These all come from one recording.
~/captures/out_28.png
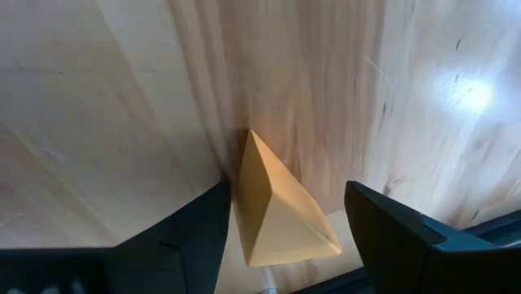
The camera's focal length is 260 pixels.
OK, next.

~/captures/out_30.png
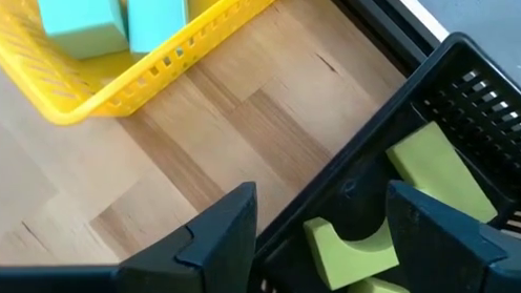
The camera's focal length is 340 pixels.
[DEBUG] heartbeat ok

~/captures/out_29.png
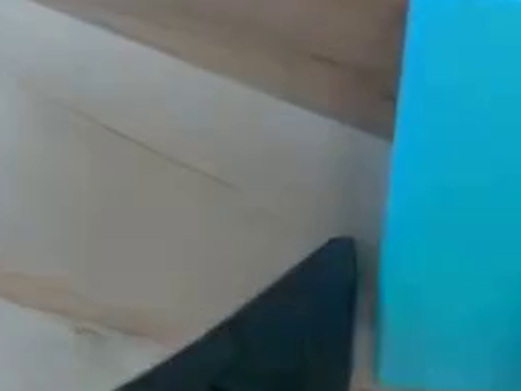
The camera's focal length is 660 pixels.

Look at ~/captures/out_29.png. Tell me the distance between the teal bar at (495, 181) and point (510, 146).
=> 0.5 cm.
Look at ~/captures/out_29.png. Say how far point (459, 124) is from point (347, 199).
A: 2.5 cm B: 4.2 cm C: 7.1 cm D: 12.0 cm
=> A
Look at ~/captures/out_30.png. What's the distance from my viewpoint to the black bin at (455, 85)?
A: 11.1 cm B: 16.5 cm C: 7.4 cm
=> B
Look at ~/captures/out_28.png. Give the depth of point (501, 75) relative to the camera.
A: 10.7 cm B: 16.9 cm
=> A
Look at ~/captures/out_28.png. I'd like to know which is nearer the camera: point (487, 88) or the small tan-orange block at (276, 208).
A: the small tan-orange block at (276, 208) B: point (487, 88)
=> A
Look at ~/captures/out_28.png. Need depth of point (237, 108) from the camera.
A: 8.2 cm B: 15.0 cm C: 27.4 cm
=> A
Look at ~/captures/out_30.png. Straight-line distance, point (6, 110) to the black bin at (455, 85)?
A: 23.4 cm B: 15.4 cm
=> A
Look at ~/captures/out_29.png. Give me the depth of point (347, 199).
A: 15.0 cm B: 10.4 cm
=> B
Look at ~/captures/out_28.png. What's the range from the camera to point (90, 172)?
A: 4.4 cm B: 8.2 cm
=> B
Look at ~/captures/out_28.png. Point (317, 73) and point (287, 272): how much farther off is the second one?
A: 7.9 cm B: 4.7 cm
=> A
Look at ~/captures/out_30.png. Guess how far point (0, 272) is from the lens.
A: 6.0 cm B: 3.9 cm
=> B
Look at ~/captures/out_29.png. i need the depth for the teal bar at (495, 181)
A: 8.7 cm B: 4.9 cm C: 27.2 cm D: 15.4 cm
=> A
